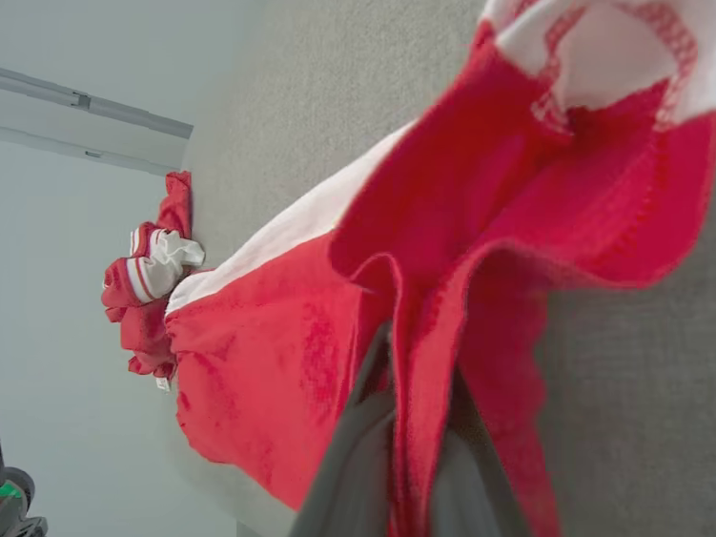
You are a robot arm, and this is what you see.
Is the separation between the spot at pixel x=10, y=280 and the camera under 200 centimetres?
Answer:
yes
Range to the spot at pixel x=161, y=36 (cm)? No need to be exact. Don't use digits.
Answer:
eighty-six centimetres
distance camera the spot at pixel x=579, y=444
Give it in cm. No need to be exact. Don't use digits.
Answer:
eleven centimetres
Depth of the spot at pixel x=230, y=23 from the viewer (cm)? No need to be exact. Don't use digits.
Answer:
eighty-three centimetres
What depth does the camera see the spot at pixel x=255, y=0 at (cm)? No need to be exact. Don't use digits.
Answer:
seventy-nine centimetres
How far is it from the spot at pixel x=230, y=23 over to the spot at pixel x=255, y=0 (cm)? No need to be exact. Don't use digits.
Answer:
seven centimetres
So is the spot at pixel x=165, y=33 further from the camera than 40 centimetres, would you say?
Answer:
yes
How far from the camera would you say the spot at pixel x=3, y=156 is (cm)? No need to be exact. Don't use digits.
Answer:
ninety-six centimetres
